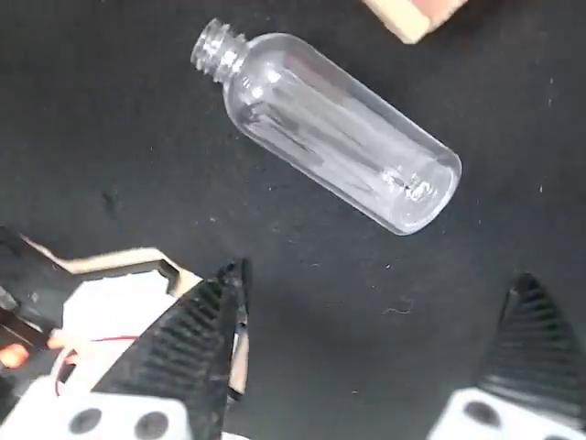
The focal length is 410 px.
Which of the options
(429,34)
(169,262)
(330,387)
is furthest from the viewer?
(330,387)

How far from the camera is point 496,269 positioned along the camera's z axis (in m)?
0.22

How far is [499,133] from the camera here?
0.18 m

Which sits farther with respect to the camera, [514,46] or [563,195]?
[563,195]

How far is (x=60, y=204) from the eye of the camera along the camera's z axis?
0.705 feet

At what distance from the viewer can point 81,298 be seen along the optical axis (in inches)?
9.49

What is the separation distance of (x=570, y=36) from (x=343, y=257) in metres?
0.14

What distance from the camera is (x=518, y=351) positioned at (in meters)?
0.09

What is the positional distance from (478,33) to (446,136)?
42 millimetres

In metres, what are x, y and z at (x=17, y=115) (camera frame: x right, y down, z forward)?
(-0.125, -0.046, 0.193)

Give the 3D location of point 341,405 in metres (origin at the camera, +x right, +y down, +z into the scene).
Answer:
(0.035, 0.124, 0.272)

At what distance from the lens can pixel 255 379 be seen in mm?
265

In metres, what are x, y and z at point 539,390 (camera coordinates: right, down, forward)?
(0.047, 0.033, 0.078)

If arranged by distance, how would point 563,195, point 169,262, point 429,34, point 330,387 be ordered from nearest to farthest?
point 429,34
point 563,195
point 169,262
point 330,387

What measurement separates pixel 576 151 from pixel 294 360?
0.18m

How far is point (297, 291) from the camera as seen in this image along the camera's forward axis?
23.1cm

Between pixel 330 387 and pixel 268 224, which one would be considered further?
pixel 330 387

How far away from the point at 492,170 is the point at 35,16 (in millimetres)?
208

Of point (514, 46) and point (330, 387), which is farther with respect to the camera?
point (330, 387)

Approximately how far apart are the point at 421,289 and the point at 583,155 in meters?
0.10

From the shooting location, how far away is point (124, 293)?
0.779ft

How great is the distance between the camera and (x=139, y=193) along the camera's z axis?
209 mm

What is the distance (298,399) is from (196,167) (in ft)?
0.55
